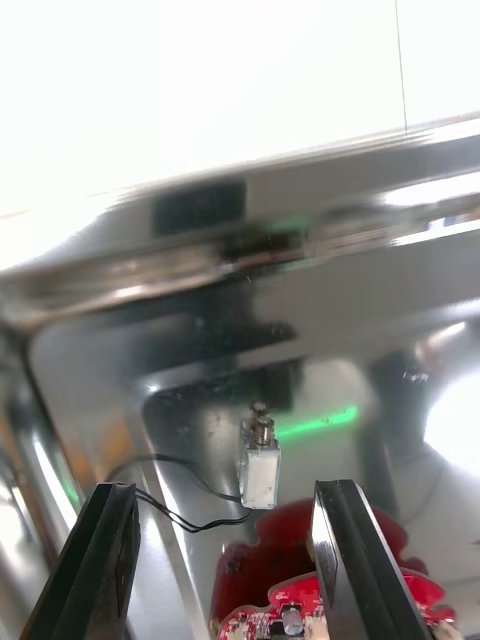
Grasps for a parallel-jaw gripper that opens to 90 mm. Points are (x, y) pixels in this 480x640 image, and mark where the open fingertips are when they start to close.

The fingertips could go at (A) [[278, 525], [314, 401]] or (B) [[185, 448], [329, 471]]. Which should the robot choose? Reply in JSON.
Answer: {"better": "B", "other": "slips"}

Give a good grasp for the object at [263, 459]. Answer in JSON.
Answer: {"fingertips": [[206, 461], [305, 462]]}

